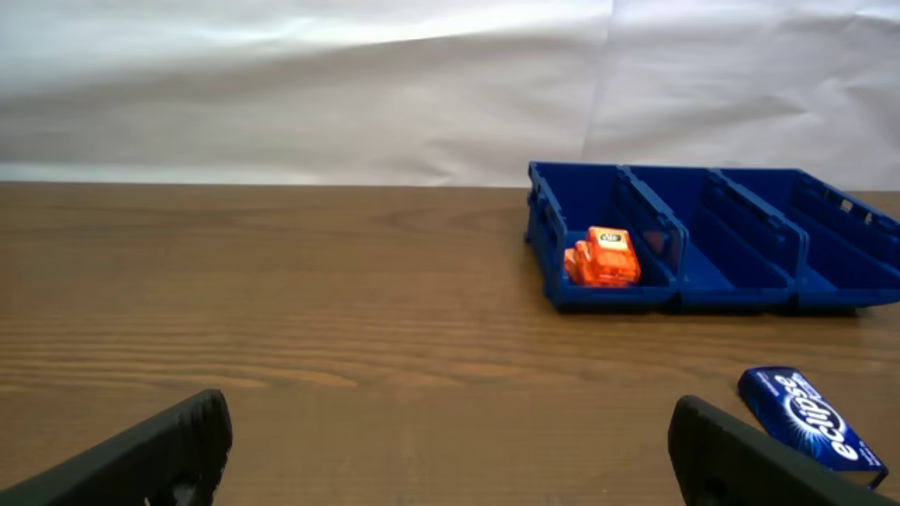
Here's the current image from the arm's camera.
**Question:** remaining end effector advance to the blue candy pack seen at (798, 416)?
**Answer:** 14.3 centimetres.

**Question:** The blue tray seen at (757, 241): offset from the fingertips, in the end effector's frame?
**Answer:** Right by 26.7 centimetres, then down by 9.8 centimetres, then forward by 31.9 centimetres.

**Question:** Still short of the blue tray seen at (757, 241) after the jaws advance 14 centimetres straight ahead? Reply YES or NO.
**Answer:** YES.

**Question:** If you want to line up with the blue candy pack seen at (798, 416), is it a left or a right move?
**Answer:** Right.

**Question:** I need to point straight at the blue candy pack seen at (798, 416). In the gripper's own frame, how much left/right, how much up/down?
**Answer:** Right by 20.8 centimetres, then down by 13.6 centimetres.

